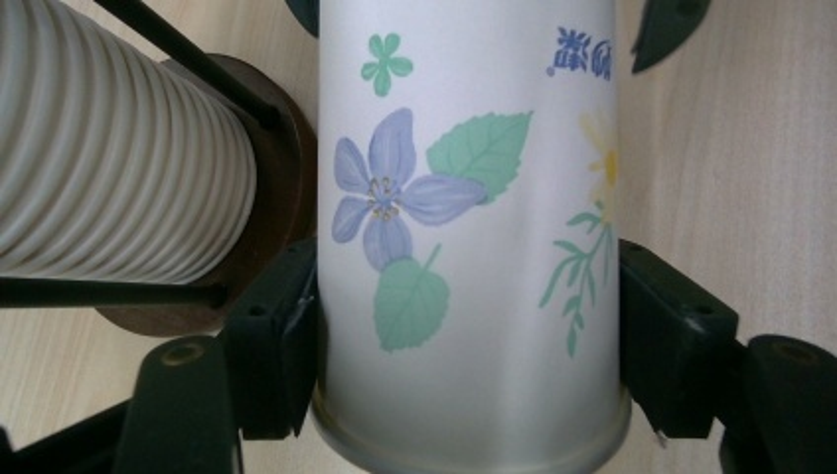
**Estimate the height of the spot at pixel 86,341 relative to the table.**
0.0 inches

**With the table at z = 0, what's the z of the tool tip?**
1.0 inches

